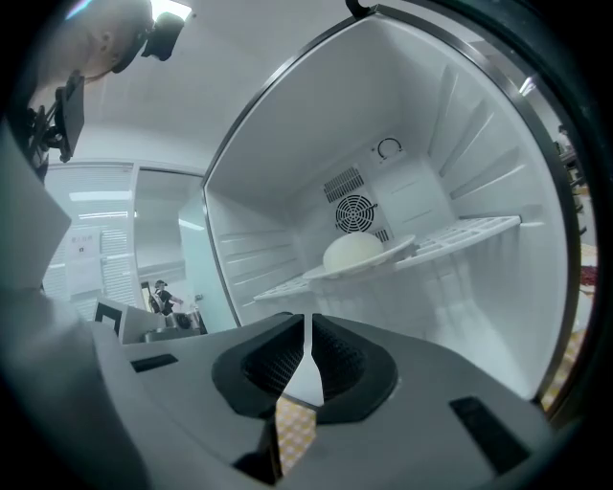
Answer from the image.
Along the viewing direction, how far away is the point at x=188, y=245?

~47.6 inches

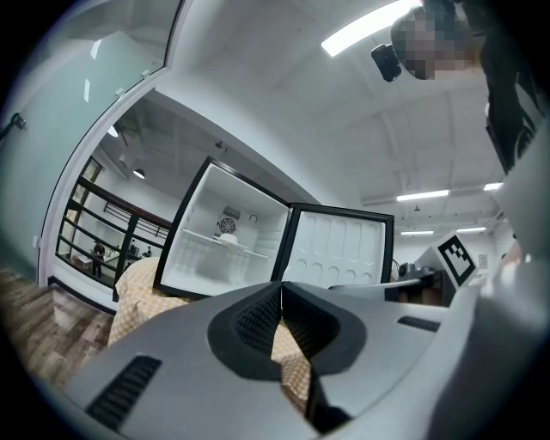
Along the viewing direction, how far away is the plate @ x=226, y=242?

~18.1 inches

